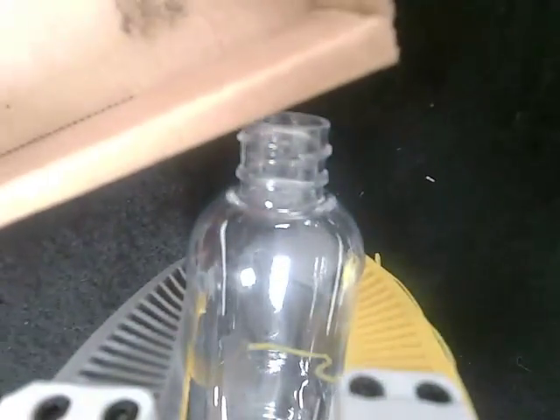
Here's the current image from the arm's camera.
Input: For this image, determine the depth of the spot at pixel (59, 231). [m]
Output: about 0.131 metres
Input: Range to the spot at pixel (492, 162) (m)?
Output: about 0.122 metres
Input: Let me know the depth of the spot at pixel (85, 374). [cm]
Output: about 10.0 centimetres
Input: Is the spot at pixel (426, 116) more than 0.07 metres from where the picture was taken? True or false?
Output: true
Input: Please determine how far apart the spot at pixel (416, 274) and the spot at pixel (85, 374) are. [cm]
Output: about 10.5 centimetres
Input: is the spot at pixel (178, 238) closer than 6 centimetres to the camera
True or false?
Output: false
